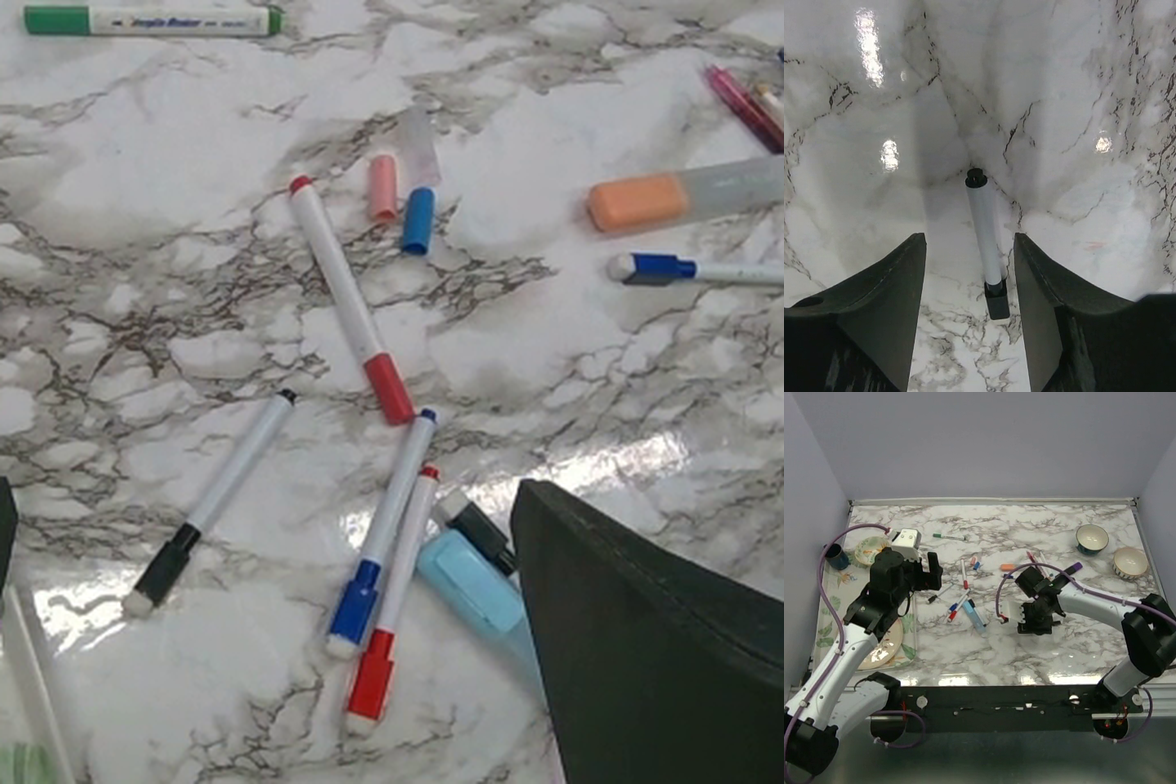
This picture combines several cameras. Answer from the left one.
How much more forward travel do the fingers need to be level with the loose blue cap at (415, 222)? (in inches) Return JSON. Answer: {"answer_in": 9.6}
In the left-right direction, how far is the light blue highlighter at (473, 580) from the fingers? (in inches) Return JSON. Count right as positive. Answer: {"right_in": 3.0}
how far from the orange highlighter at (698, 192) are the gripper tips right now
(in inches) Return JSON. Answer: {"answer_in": 14.3}
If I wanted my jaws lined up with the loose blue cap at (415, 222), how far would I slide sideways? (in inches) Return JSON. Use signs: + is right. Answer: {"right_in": 2.4}
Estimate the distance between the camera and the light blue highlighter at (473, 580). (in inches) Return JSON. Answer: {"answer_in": 14.1}
